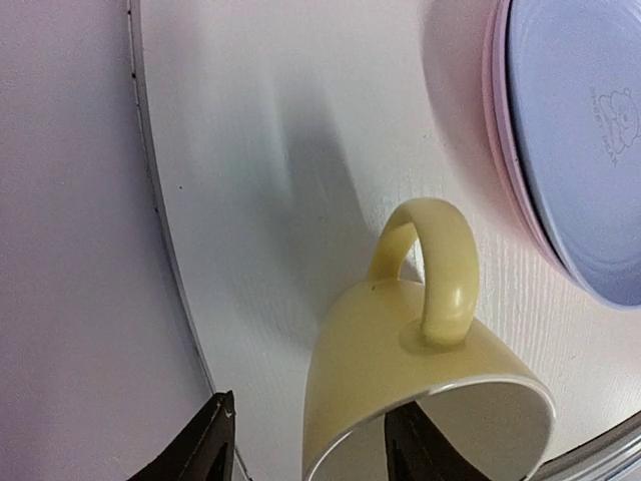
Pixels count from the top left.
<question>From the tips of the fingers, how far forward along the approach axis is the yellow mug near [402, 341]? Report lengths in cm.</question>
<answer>0.7cm</answer>
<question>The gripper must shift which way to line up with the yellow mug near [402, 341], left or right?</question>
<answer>right</answer>
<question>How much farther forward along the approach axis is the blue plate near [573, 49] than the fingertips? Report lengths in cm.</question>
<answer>9.3cm</answer>
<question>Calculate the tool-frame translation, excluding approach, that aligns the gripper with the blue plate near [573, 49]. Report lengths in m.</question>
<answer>right: 0.138m, up: 0.123m</answer>
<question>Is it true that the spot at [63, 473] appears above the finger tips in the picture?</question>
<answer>no</answer>
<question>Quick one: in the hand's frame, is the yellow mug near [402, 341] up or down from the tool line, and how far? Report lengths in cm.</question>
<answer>up: 2.3cm</answer>
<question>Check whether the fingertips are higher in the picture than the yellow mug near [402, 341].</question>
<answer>no</answer>
